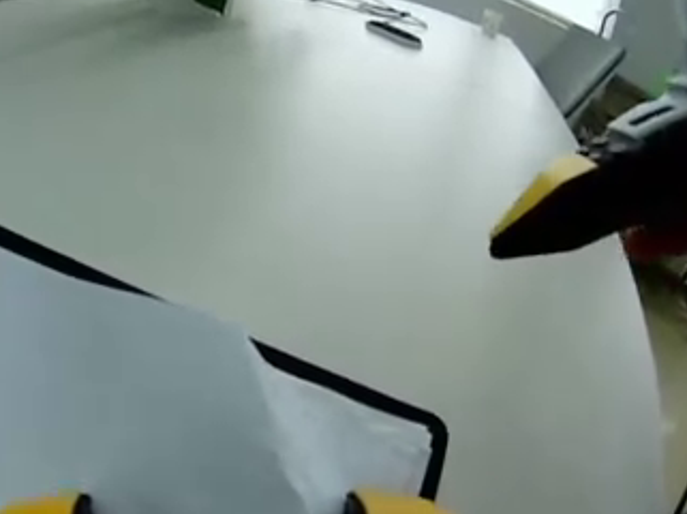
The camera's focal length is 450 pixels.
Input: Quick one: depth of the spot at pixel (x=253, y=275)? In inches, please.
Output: around 8.0 inches
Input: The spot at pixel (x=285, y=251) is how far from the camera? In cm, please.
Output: around 22.2 centimeters
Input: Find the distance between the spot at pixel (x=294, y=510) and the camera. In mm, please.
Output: around 112 millimeters
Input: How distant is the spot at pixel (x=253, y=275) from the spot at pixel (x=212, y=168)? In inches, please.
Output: around 3.8 inches
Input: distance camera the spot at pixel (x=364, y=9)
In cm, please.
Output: around 98.1 centimeters
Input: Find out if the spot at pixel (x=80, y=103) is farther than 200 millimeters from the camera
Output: yes
